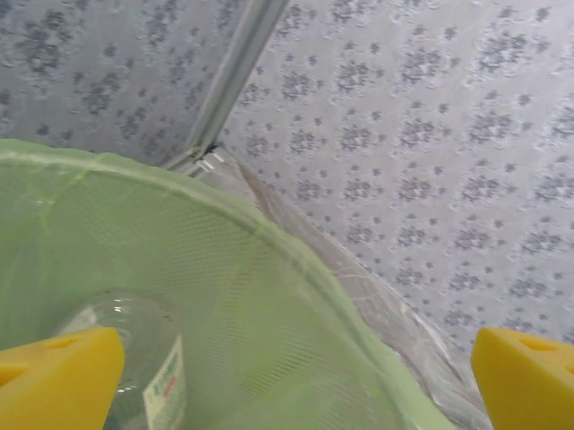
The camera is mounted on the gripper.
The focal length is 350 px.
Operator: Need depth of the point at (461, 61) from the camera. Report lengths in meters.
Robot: 0.411 m
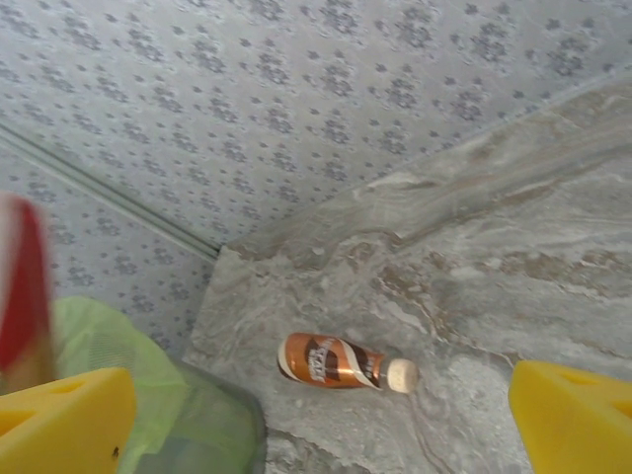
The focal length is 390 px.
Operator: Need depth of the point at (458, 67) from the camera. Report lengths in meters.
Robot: 0.460 m
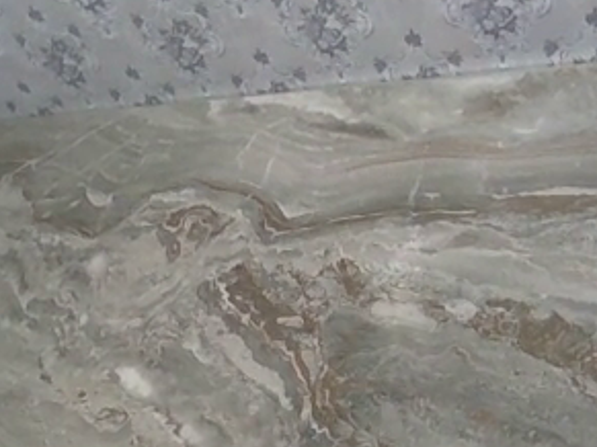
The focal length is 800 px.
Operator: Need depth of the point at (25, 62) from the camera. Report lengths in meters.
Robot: 0.686 m
